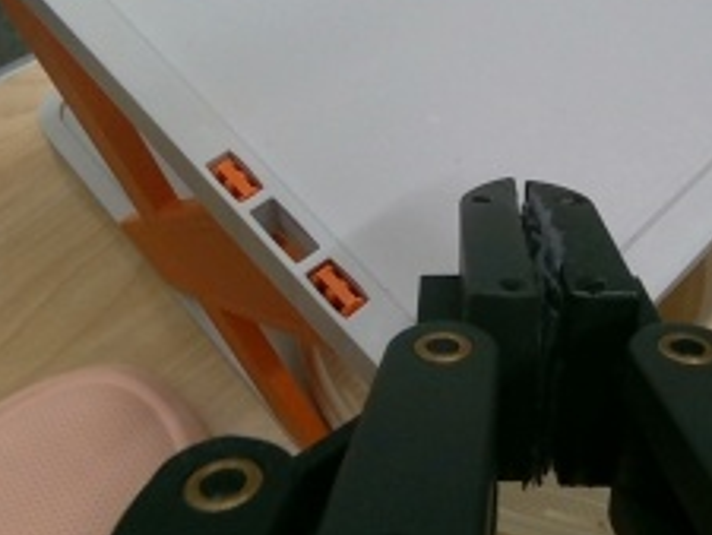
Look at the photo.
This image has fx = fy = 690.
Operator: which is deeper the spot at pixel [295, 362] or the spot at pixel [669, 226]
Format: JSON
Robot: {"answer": "spot at pixel [295, 362]"}
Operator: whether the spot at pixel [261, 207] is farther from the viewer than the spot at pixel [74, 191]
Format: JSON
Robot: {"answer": false}
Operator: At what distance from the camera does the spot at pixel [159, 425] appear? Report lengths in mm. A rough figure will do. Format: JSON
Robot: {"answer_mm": 243}
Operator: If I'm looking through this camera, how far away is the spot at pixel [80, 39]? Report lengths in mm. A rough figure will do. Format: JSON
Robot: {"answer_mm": 131}
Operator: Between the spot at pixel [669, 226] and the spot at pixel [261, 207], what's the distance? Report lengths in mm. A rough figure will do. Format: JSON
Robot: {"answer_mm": 69}
